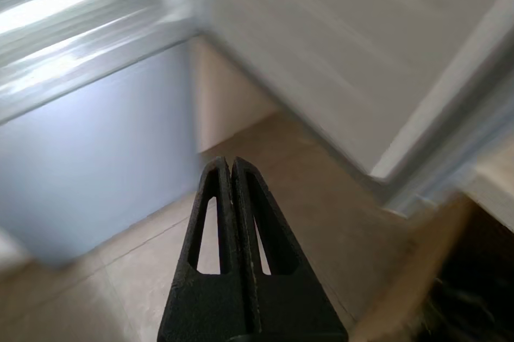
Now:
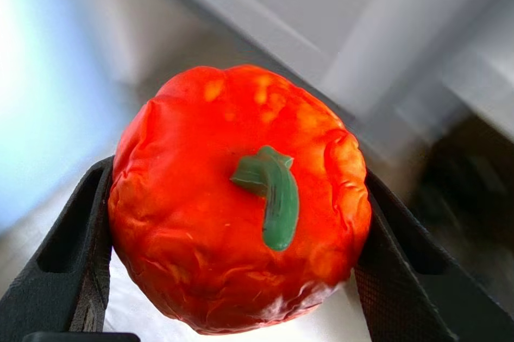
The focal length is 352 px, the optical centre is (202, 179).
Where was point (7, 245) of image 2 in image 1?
[77, 269]
